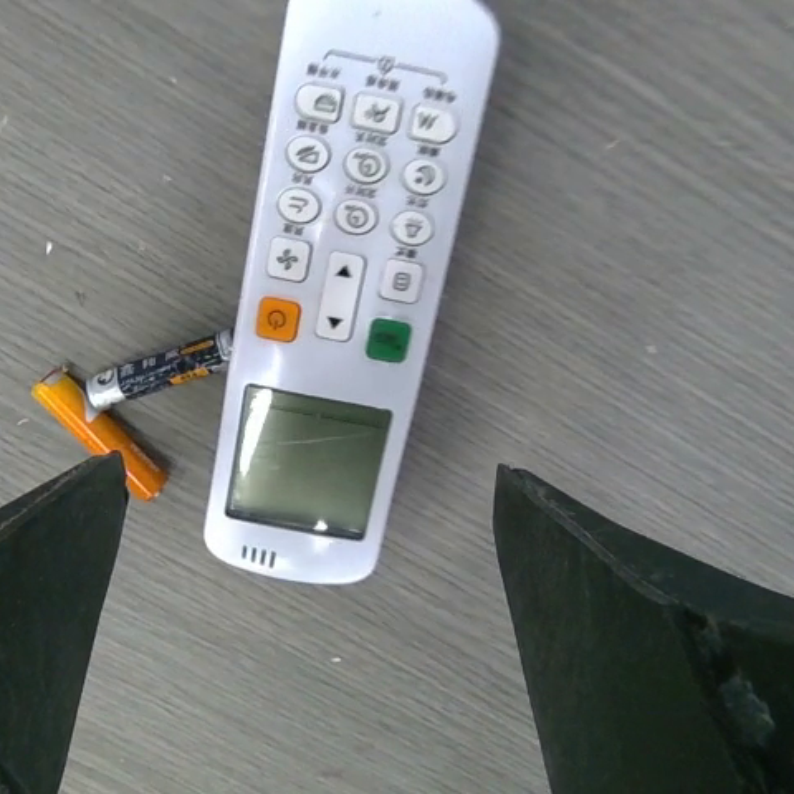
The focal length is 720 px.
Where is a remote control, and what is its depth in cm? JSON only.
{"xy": [386, 62], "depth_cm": 15.2}
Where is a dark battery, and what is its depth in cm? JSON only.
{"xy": [196, 359], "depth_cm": 18.4}
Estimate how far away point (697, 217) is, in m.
0.177
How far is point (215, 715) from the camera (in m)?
0.225
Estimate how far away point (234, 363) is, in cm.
17.3
